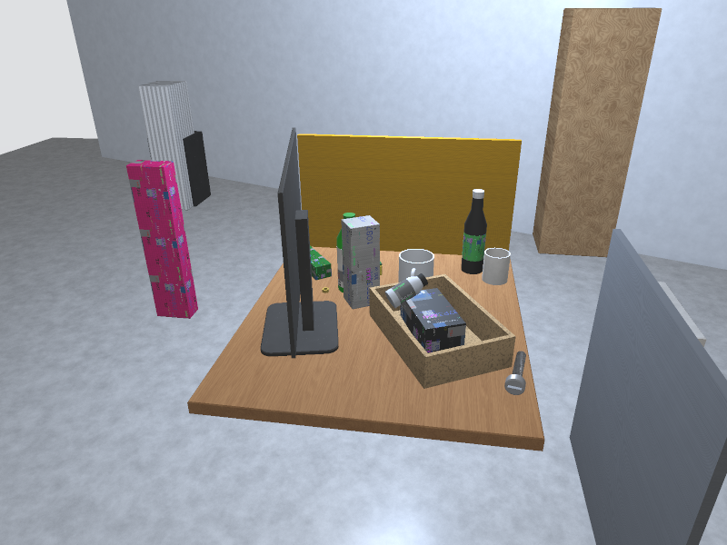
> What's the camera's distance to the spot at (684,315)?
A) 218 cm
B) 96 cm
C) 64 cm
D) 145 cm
A
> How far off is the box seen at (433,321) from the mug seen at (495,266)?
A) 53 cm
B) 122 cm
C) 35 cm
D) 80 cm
C
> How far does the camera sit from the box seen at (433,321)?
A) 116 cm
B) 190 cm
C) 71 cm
A
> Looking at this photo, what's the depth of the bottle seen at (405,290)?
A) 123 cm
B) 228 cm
A
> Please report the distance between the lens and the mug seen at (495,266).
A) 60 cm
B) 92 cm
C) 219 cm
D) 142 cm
D
